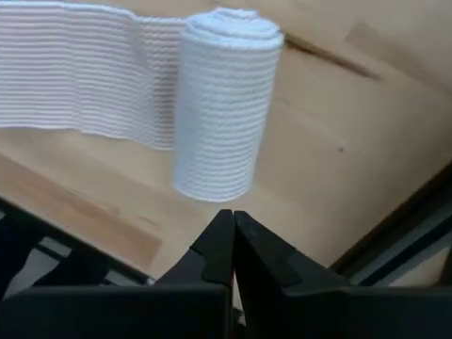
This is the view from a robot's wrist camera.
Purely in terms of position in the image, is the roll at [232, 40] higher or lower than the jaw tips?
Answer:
In the image, the roll at [232, 40] appears higher than the jaw tips.
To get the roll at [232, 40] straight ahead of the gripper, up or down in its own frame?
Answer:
You'd move up.
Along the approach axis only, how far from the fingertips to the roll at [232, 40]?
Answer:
Something like 2.7 cm.
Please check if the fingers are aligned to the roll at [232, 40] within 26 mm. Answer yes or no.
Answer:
No
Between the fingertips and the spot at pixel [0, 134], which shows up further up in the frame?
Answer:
The spot at pixel [0, 134] is further up in the frame.
